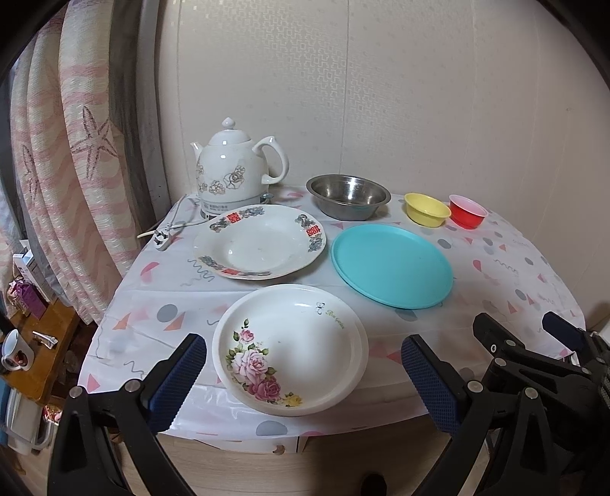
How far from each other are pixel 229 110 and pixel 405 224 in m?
0.471

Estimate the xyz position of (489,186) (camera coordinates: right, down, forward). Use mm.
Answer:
(660, -281, 595)

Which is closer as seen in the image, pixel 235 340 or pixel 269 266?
pixel 235 340

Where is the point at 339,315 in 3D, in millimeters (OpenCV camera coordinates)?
(41, 55, 253)

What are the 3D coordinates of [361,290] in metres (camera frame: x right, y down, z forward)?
(0.075, 0.031, 0.295)

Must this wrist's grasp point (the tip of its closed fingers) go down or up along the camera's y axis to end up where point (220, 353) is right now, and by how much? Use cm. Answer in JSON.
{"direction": "down", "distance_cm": 4.9}

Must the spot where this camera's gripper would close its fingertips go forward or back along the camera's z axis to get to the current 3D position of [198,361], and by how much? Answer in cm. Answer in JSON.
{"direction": "back", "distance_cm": 3.6}

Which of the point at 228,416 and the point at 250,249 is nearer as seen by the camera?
the point at 228,416

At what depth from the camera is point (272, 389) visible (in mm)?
197

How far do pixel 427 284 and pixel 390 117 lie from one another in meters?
0.432

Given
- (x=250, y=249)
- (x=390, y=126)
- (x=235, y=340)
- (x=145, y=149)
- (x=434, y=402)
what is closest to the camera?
(x=434, y=402)

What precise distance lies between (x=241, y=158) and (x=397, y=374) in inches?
15.88

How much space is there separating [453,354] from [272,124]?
0.559 m

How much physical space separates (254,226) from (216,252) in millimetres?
93

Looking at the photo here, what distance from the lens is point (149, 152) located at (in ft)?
1.391

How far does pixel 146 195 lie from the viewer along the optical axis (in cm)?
48.6

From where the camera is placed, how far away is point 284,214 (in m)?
0.403

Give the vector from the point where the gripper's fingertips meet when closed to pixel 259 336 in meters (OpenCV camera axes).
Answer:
(-0.046, 0.041, 0.113)

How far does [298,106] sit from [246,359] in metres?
0.516

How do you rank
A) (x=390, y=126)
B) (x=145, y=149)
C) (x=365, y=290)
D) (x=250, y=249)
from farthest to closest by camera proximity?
(x=390, y=126)
(x=145, y=149)
(x=250, y=249)
(x=365, y=290)

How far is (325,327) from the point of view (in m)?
0.254

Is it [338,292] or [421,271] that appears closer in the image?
[338,292]

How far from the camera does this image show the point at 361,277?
321 millimetres

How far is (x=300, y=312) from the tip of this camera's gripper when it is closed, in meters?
0.138

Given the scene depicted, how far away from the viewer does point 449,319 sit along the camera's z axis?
26.4 cm

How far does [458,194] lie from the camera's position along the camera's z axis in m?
0.617

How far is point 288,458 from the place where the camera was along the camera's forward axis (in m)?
0.629
